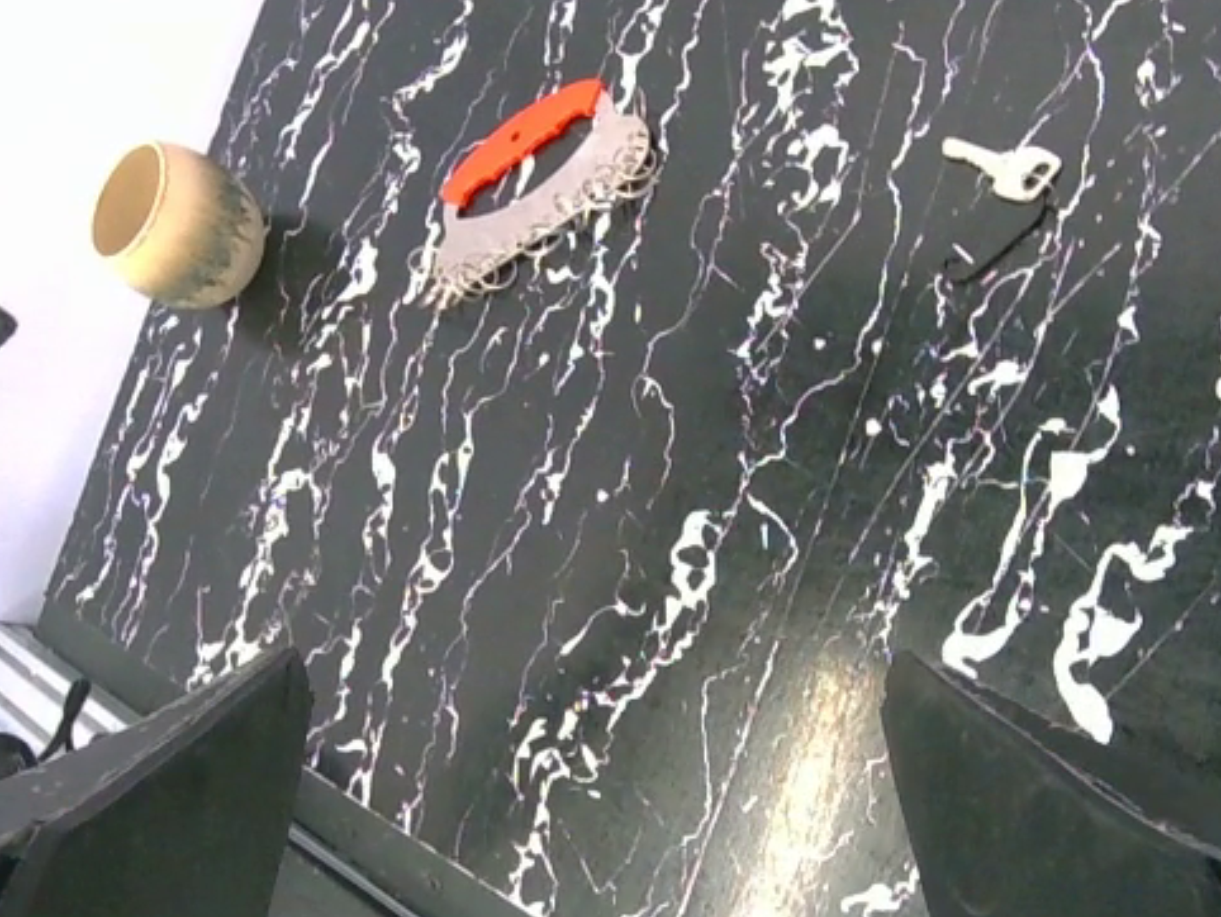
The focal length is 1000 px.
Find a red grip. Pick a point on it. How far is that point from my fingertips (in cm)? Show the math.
Where the fingertips would meet: pixel (593, 669), depth ≈ 14.9 cm
Red grip: pixel (540, 122), depth ≈ 56.2 cm
Ahead = object depth - fingertip depth = 56.2 - 14.9 = 41.3 cm
Right of the fingertips ≈ -3.5 cm
Down from the fingertips ≈ -25.7 cm
Total distance = sqrt(ahead^2 + right^2 + down^2) = sqrt(41.3^2 + (-3.5)^2 + (-25.7)^2) = 48.8 cm
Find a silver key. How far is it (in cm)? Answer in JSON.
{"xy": [1019, 173], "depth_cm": 40.6}
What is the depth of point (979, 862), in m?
0.11
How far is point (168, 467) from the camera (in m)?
0.70
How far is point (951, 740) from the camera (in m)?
0.12
